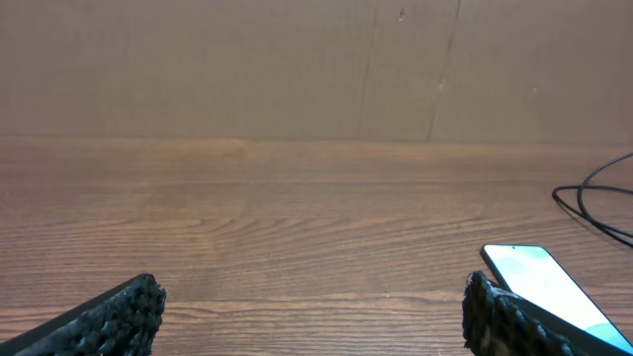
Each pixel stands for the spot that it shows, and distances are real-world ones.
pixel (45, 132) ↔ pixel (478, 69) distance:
80.5 centimetres
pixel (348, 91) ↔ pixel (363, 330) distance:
43.4 centimetres
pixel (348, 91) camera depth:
59.5 centimetres
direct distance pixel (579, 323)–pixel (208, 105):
58.6 centimetres
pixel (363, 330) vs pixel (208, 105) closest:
pixel (363, 330)
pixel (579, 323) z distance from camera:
28.4 centimetres
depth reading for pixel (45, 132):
57.7 centimetres
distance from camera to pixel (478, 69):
59.8 centimetres
